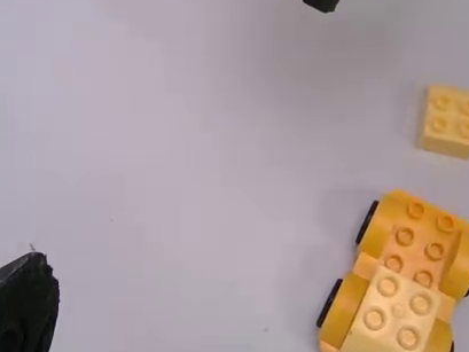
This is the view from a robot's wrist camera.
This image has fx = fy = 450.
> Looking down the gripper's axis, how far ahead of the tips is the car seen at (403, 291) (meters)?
0.079 meters along the approach axis.
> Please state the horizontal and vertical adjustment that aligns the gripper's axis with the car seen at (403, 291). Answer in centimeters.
Move 6.3 centimeters to the right and 9.0 centimeters down.
